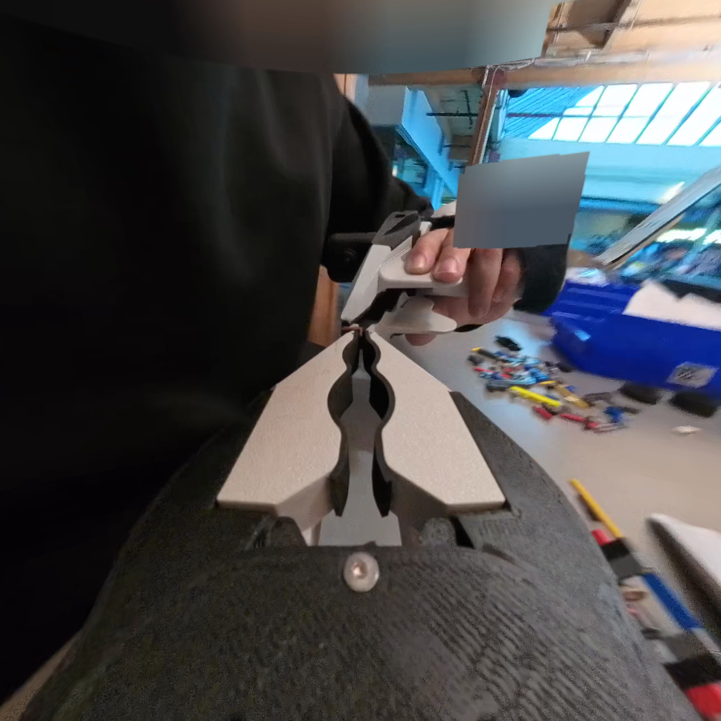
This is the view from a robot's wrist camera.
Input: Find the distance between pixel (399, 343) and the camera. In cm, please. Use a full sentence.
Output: In this image, the depth of pixel (399, 343) is roughly 51.4 cm.
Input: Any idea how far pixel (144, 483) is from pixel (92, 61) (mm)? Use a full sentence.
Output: The real-world distance between pixel (144, 483) and pixel (92, 61) is approximately 199 mm.
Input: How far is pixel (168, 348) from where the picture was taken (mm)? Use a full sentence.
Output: The estimated depth of pixel (168, 348) from the camera is 171 mm.
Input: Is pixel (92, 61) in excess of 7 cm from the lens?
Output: yes
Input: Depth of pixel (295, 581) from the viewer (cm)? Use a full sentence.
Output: In camera coordinates, pixel (295, 581) has a depth of 4.8 cm.
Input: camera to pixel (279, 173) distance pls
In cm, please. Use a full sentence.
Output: From the lens, pixel (279, 173) is about 23.0 cm away.
